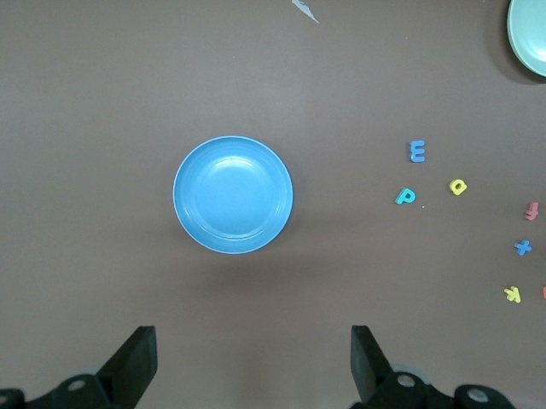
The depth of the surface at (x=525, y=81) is 56.4 centimeters.
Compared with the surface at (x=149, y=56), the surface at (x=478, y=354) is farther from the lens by 13.2 centimeters.
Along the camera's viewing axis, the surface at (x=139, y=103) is 53.6 centimeters out.
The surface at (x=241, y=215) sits 57.4 centimeters from the camera.
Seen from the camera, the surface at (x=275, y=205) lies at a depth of 56.9 centimeters.
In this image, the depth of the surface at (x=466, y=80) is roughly 55.8 centimeters.
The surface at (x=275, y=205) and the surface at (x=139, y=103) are 28.0 centimeters apart.
